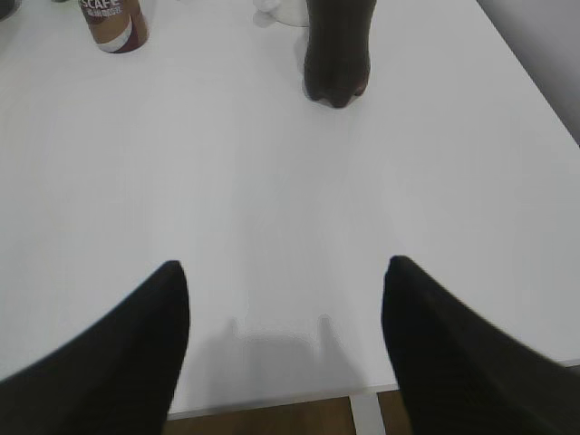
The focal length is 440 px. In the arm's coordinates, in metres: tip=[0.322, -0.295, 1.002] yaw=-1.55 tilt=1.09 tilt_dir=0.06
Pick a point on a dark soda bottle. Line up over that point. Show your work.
Dark soda bottle: pixel (337, 54)
Going straight down, the gripper lands at: (310, 429)
Error right in the image: about 0.037 m
Error up in the image: about 0.260 m
Image right, in the arm's axes = (cos(yaw), sin(yaw)) = (cos(-1.55), sin(-1.55)) = (0.021, -1.000)
Image up, in the arm's axes = (-sin(yaw), cos(yaw)) = (1.000, 0.021)
Move = error right * image right + error up * image up = 0.037 * (0.021, -1.000) + 0.260 * (1.000, 0.021) = (0.261, -0.032) m
Goal = tip + move = (0.322, -0.295) + (0.261, -0.032) = (0.583, -0.327) m
Length of the move = sqrt(0.261^2 + (-0.032)^2) = 0.263 m
Lined up before moving (within 0.02 m)? 0.263 >= 0.02, so no
